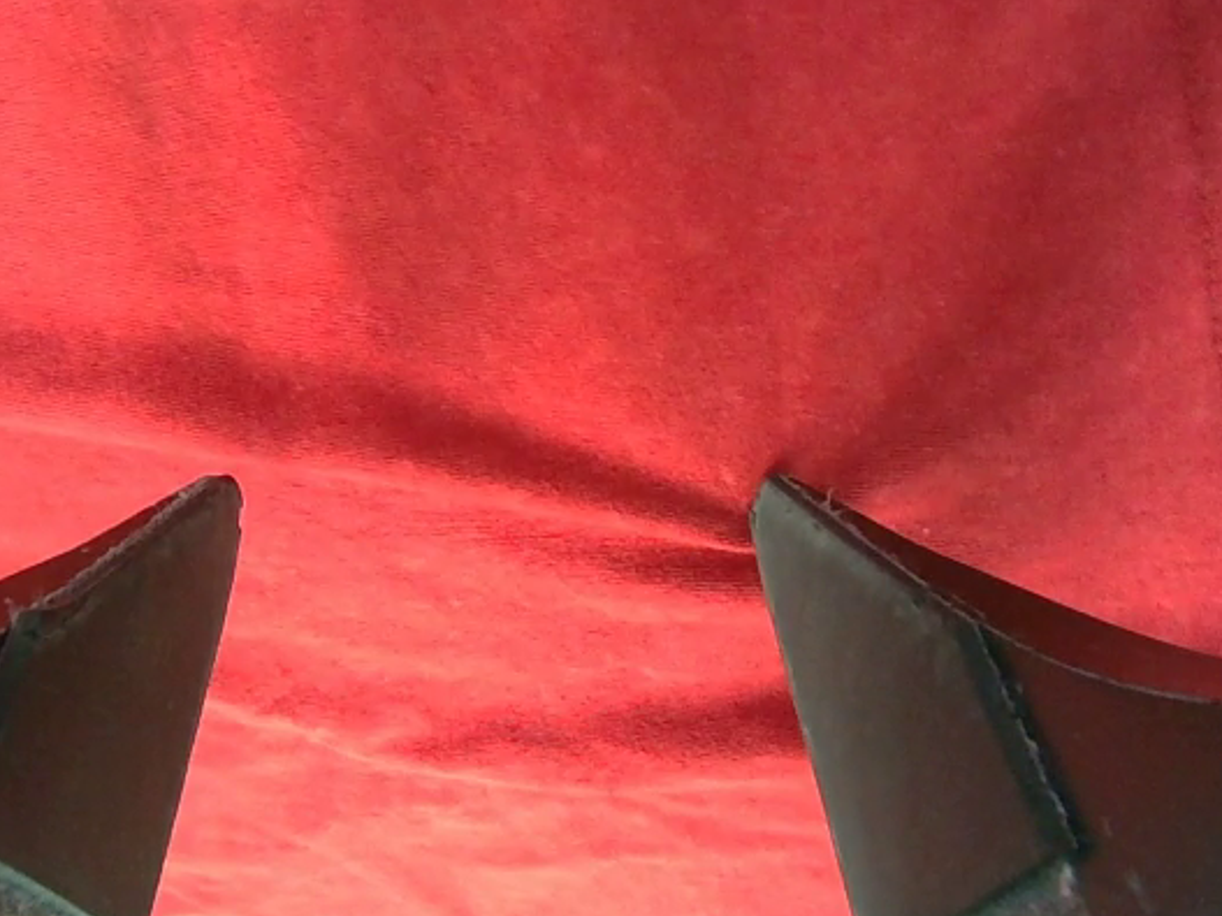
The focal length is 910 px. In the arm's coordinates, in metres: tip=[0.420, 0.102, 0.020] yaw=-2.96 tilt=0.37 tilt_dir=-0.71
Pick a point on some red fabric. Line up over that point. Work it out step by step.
Red fabric: at (492, 186)
Where the gripper would land: (510, 457)
Error right in the picture ≈ -0.002 m
Error up in the picture ≈ 0.050 m
Picture right, in the arm's axes = (cos(yaw), sin(yaw)) = (cos(-2.96), sin(-2.96)) = (-0.984, -0.181)
Picture up, in the arm's axes = (-sin(yaw), cos(yaw)) = (0.181, -0.984)
Move = error right × picture right + error up × picture up = -0.002 × (-0.984, -0.181) + 0.050 × (0.181, -0.984) = (0.011, -0.049) m
New position = tip + move = (0.420, 0.102) + (0.011, -0.049) = (0.431, 0.053) m
Length of the move = √(0.011² + (-0.049)²) = 0.050 m
Lined up before the move (within 0.02 m)? 0.050 ≥ 0.02, so no
